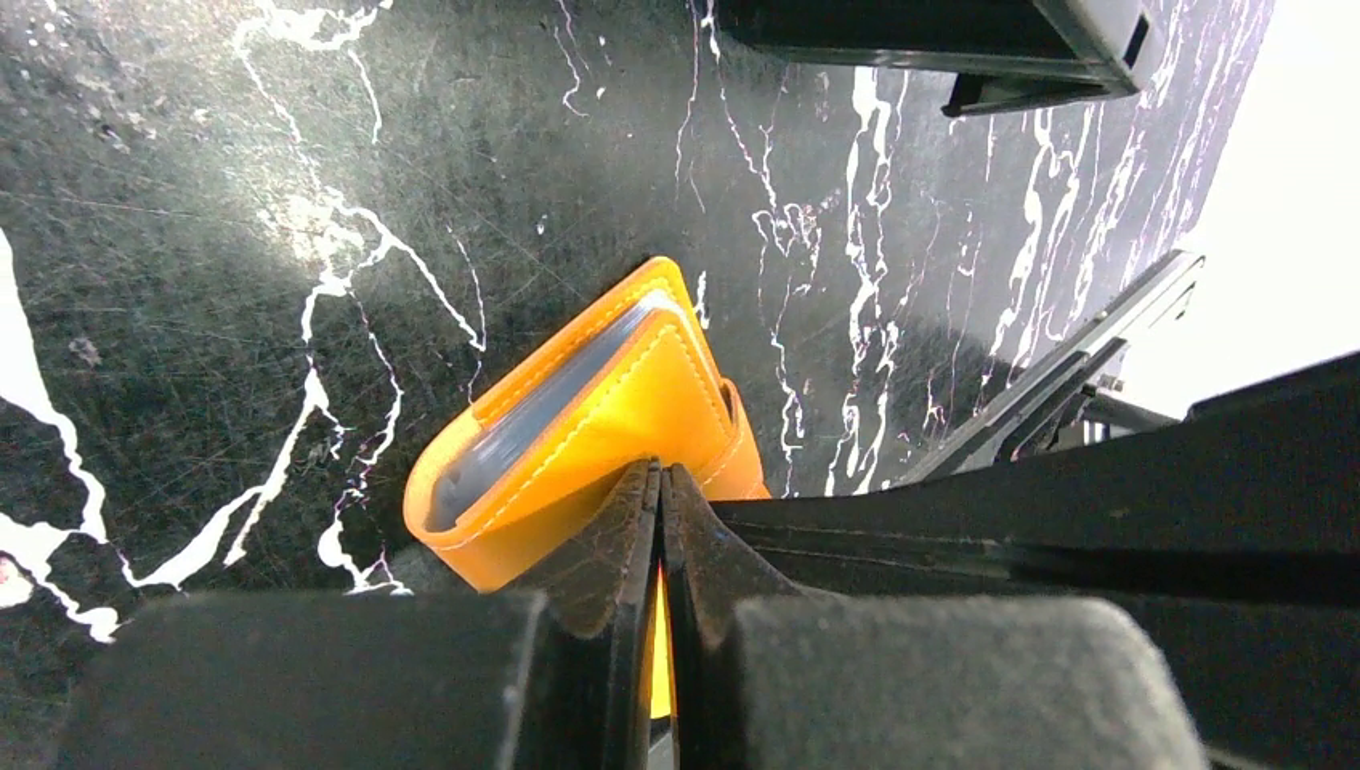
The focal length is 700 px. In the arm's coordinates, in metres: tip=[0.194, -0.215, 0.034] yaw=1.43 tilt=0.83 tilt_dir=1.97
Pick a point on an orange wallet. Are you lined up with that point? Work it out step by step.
Orange wallet: at (616, 400)
Going straight down, the gripper lands at: (581, 427)
Offset right in the image ~ -0.011 m (measured in the arm's xy plane; from this camera angle, the point appears right of the landing spot)
Offset up in the image ~ 0.023 m
Image right, in the arm's axes = (cos(yaw), sin(yaw)) = (cos(1.43), sin(1.43)) = (0.140, 0.990)
Image up, in the arm's axes = (-sin(yaw), cos(yaw)) = (-0.990, 0.140)
Move = offset right * image right + offset up * image up = -0.011 * (0.140, 0.990) + 0.023 * (-0.990, 0.140) = (-0.024, -0.008) m
Target = tip + move = (0.194, -0.215) + (-0.024, -0.008) = (0.170, -0.223) m
Distance to move = sqrt((-0.024)**2 + (-0.008)**2) = 0.025 m
Lined up (within 0.02 m)? 0.025 >= 0.02, so no
